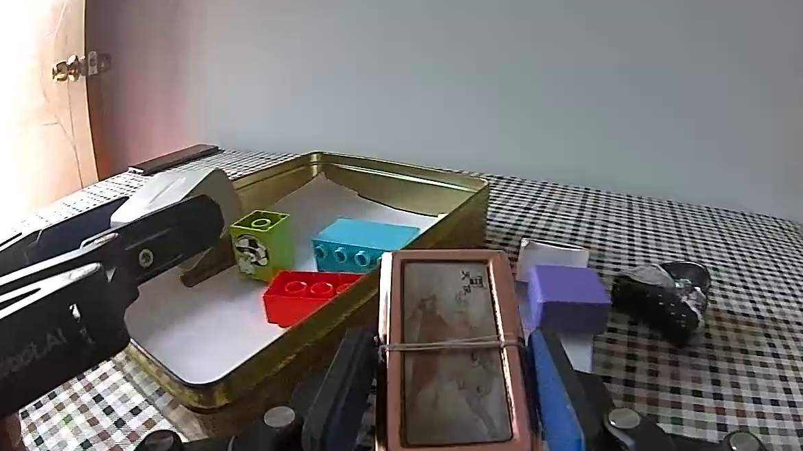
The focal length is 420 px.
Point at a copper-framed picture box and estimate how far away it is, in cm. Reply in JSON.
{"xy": [452, 409], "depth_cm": 9.9}
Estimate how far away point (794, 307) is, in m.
0.257
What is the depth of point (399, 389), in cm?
10.2
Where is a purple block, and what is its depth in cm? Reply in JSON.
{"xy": [566, 298], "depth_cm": 19.6}
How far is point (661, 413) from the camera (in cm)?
17.6
